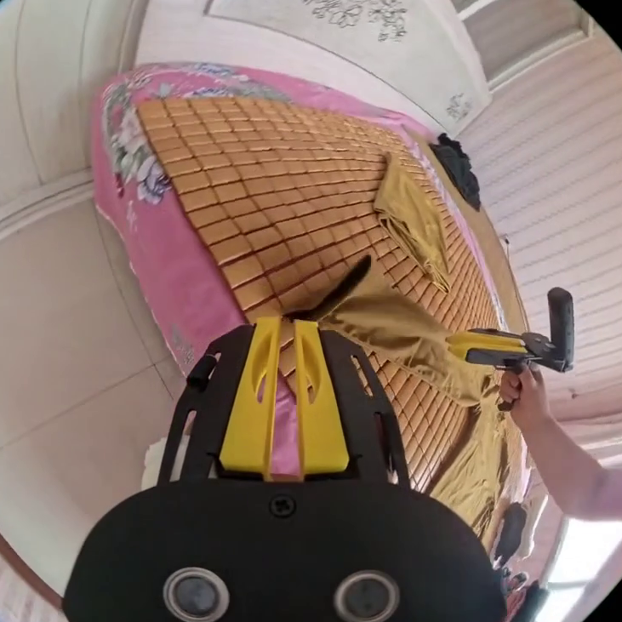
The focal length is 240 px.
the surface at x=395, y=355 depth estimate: 12.3 in
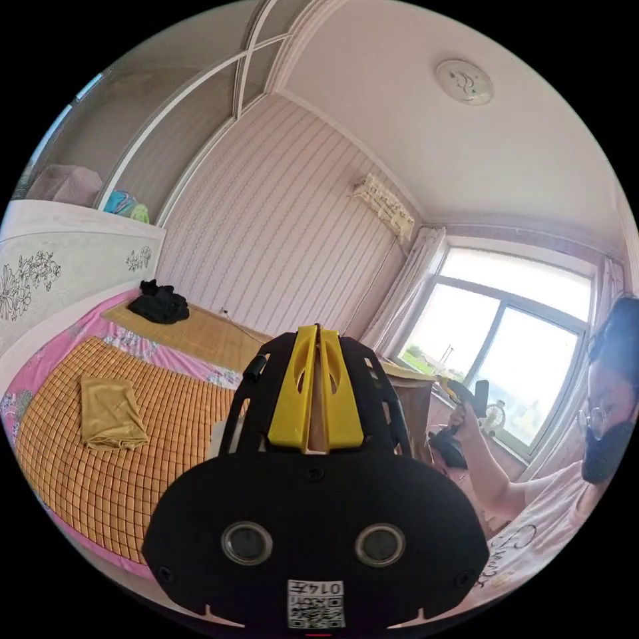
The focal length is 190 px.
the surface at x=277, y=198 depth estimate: 63.1 in
